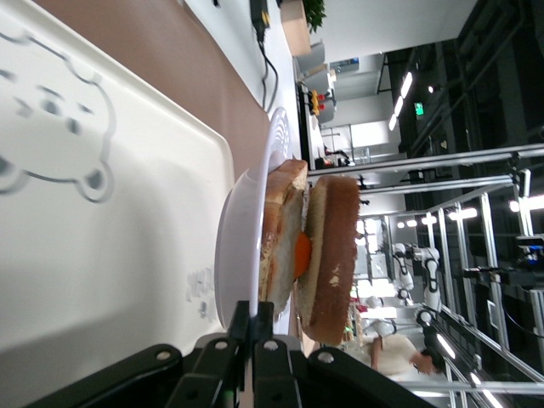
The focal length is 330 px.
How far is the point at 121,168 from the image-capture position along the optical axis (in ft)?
0.873

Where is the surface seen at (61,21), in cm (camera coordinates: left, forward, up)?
(14.5, 22.3, 12.7)

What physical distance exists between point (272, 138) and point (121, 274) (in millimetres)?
159

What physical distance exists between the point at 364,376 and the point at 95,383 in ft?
0.267

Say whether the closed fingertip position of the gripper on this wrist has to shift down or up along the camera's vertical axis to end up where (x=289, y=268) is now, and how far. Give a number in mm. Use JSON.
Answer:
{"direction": "up", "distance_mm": 25}

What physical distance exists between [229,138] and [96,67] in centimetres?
29.6

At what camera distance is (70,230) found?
212 millimetres

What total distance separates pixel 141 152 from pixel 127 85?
0.058 m

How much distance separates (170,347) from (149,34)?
323mm

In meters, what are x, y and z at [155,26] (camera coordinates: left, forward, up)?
(0.126, 0.344, 0.190)

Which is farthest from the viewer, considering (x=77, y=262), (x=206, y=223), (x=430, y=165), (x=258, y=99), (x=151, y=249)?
(x=430, y=165)

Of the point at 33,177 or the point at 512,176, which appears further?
the point at 512,176

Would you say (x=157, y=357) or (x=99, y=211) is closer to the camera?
(x=157, y=357)

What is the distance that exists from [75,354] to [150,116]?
210mm

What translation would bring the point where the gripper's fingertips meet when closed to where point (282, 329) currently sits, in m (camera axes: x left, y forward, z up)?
(-0.016, 0.072, -0.025)

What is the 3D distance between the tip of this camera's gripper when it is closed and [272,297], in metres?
0.027

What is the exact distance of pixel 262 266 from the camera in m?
0.178

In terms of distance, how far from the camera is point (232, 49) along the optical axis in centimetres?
62.1

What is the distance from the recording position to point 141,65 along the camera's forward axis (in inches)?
12.31

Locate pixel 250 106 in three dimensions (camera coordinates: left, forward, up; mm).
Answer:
(51, 695, 213)

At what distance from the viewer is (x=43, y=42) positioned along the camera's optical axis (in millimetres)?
206

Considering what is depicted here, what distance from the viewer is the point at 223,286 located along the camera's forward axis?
0.593 ft

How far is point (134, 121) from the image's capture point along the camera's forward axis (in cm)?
29.0

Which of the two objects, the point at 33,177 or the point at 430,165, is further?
the point at 430,165

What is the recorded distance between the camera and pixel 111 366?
0.106 m

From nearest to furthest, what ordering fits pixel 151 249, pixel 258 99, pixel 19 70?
1. pixel 19 70
2. pixel 151 249
3. pixel 258 99

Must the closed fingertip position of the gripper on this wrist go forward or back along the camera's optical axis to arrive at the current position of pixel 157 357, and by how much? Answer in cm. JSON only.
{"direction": "back", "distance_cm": 5.5}
